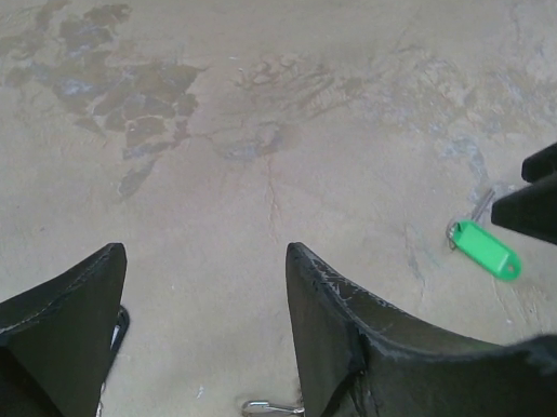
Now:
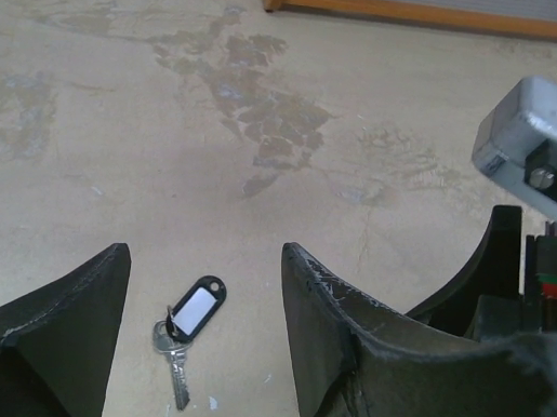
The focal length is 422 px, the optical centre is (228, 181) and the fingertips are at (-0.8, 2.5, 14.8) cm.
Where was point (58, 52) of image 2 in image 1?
out of view
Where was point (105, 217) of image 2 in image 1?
out of view
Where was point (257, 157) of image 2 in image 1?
[127, 148]
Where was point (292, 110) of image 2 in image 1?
[154, 80]
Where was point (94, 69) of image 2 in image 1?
out of view
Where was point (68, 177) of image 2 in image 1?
out of view
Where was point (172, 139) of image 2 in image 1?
[24, 166]
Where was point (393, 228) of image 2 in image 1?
[300, 169]
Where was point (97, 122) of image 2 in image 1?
out of view
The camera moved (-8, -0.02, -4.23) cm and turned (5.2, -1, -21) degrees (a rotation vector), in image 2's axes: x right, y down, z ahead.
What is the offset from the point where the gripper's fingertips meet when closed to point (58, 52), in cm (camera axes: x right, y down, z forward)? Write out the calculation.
Match in image 1: out of view, so can't triangulate
Depth by eye ≈ 34.2 cm
Right of the camera = (x − centre x) × depth ÷ focal length = (58 − 228) × 34.2 ÷ 422 = -13.8 cm
Down from the camera = (y − centre y) × depth ÷ focal length = (52 − 181) × 34.2 ÷ 422 = -10.5 cm
From the fingertips = (right, down, depth) − fingertips = (-13.8, -10.5, 34.2) − (-0.8, 2.5, 14.8) = (-13.0, -13.0, 19.4) cm
Between the fingers? no
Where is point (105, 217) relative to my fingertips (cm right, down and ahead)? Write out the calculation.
Match in image 1: out of view, so can't triangulate
Depth by eye ≈ 28.7 cm
Right of the camera = (x − centre x) × depth ÷ focal length = (105 − 228) × 28.7 ÷ 422 = -8.4 cm
Down from the camera = (y − centre y) × depth ÷ focal length = (217 − 181) × 28.7 ÷ 422 = 2.4 cm
From the fingertips = (right, down, depth) − fingertips = (-8.4, 2.4, 28.7) − (-0.8, 2.5, 14.8) = (-7.6, -0.1, 13.9) cm
Between the fingers? no
